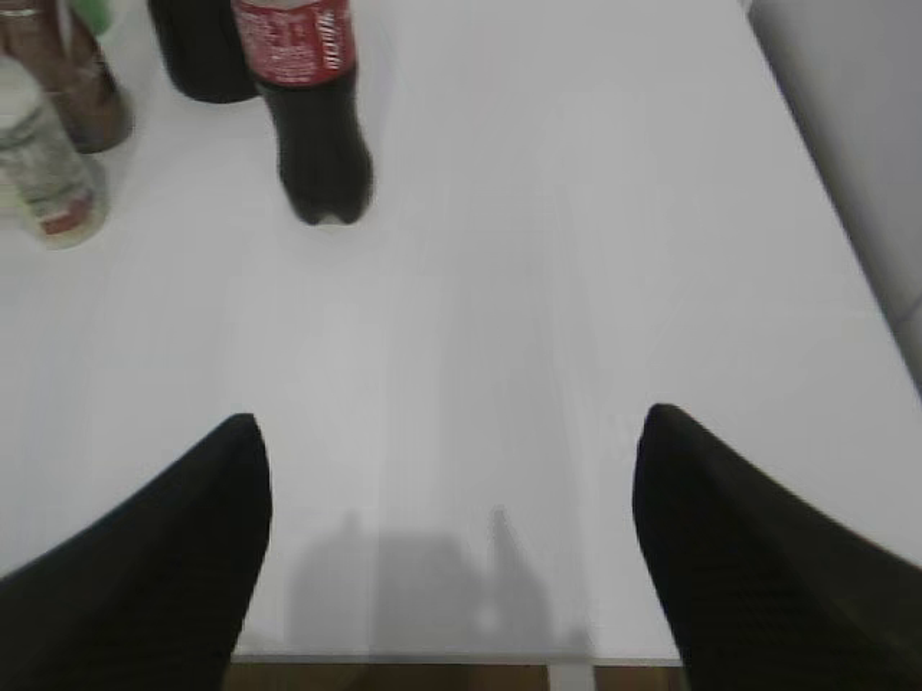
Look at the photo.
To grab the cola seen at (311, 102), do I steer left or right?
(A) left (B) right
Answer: A
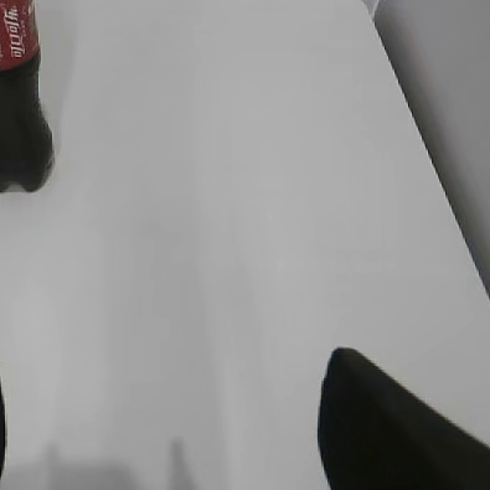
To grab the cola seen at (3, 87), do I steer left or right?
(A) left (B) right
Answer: A
